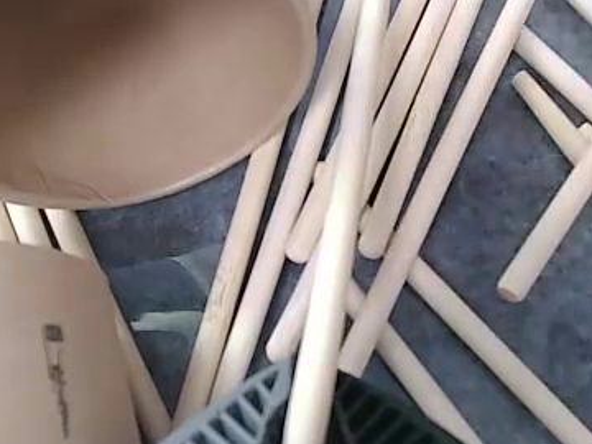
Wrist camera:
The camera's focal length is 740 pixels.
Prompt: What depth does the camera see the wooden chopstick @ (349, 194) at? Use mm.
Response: 119 mm

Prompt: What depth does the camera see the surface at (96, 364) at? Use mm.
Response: 114 mm

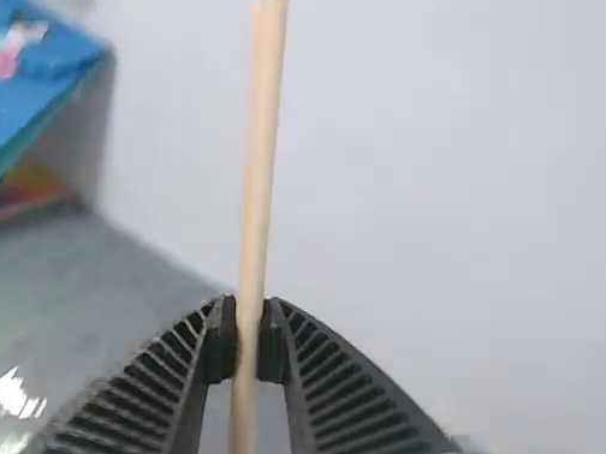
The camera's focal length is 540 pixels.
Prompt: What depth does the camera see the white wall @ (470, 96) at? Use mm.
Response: 404 mm

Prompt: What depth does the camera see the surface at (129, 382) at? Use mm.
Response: 94 mm

